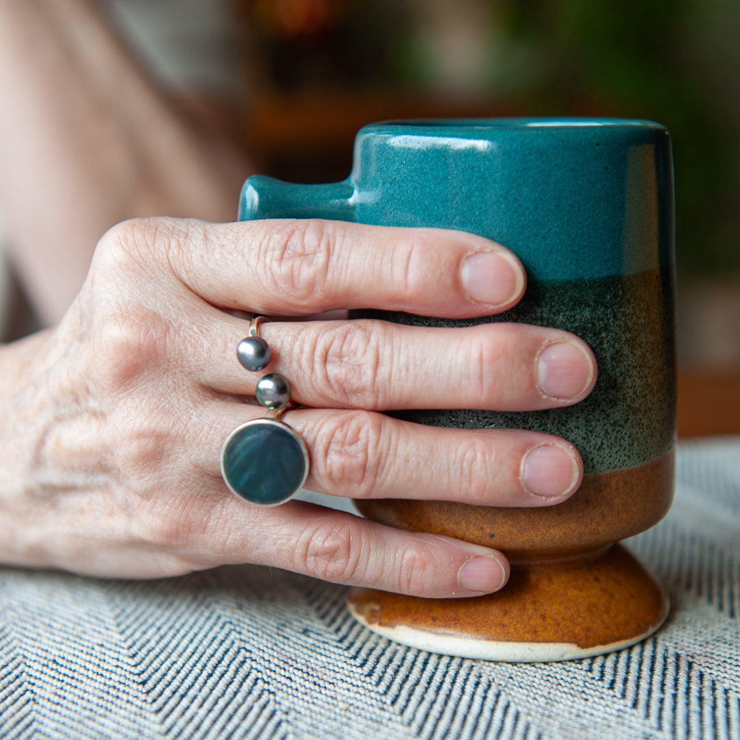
Q1. how long the teal glazed mug at [576, 289] in real life
Measure in m.
A1. 0.120 m

Q2. What's the distance from my viewpoint to the teal glazed mug at [576, 289], in m?
A2. 0.254 m

